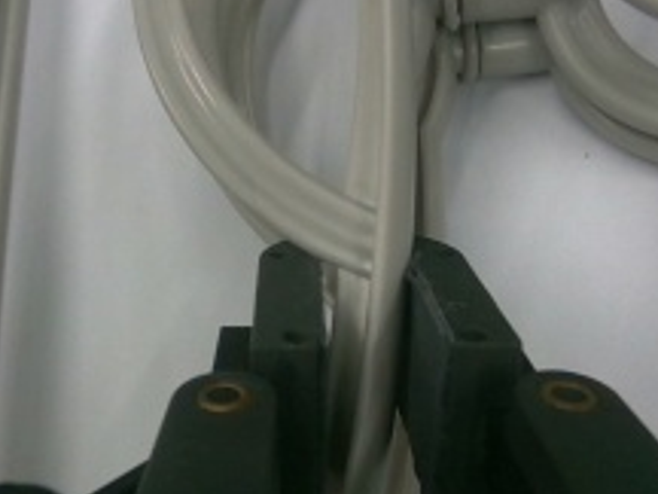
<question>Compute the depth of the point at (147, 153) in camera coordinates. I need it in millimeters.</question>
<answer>156 mm.</answer>
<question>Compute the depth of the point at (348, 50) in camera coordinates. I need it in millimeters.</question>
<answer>155 mm.</answer>
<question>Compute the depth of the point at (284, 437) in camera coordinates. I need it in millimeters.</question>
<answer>76 mm.</answer>
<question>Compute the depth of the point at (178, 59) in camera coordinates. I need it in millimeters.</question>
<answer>99 mm.</answer>
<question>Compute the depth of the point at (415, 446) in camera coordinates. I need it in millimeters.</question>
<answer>83 mm.</answer>
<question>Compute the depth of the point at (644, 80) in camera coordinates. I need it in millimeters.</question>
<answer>126 mm.</answer>
